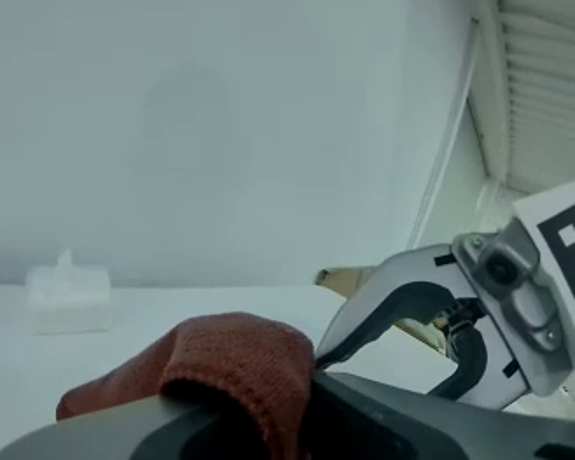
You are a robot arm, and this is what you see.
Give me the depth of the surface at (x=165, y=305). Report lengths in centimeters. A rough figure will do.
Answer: 38 centimetres
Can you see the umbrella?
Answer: no
